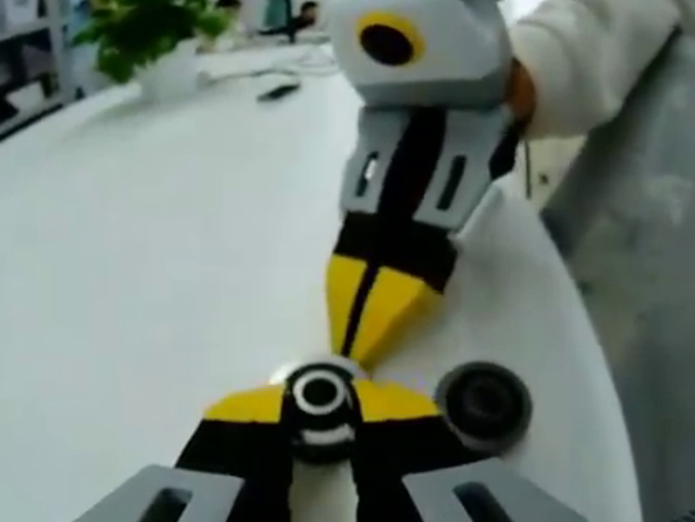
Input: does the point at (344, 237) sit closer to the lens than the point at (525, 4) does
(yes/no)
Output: Yes
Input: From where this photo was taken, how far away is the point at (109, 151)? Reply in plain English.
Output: The point at (109, 151) has a depth from the camera of 399 millimetres.
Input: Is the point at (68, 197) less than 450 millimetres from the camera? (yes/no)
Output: Yes
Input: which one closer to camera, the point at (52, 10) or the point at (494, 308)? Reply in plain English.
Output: Between the point at (52, 10) and the point at (494, 308), the lens is nearest to the point at (494, 308).
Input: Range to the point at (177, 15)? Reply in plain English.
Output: Along the camera's viewing axis, the point at (177, 15) is 500 millimetres out.
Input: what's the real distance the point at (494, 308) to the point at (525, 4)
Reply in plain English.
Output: Going straight from the point at (494, 308) to the point at (525, 4) covers 5446 millimetres.
